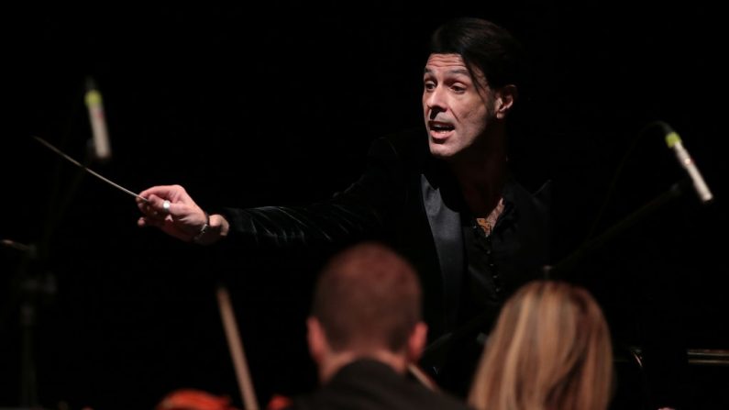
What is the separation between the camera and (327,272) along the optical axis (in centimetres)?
463

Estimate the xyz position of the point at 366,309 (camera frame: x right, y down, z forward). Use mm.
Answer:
(3, 185, 4453)

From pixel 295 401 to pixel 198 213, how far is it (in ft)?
10.5

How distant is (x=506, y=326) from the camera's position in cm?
527

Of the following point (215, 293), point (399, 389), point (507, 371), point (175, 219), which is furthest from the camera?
point (215, 293)

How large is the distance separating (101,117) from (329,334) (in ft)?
2.55

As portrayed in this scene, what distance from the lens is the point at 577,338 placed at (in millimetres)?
5270

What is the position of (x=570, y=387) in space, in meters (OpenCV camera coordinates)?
(0.43, 0.38, 5.21)

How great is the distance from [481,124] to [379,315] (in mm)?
3592

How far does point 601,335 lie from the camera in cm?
535

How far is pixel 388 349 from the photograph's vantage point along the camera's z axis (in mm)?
4457

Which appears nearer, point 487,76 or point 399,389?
point 399,389

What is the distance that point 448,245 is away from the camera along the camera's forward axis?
314 inches

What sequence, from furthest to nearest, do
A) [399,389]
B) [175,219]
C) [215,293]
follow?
[215,293] > [175,219] > [399,389]

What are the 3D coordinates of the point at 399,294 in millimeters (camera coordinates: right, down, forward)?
(63, 163, 4566)

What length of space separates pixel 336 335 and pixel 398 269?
0.25m

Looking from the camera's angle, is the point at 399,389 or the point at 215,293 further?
the point at 215,293

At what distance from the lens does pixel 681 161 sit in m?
6.14

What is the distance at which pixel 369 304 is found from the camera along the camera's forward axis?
447 cm

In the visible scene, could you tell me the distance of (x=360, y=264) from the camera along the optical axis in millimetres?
4602

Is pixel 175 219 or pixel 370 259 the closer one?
pixel 370 259

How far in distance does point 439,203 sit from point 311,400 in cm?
395

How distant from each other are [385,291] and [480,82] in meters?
3.56
